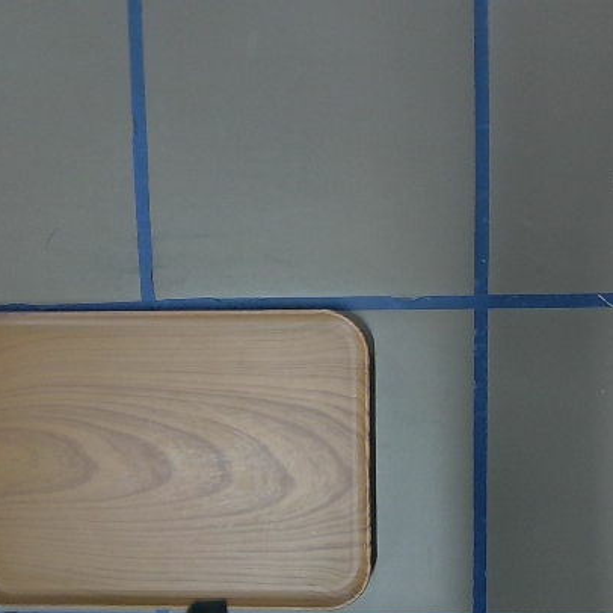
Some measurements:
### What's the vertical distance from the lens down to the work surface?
About 51 centimeters.

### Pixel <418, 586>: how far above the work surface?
About 0 centimeters.

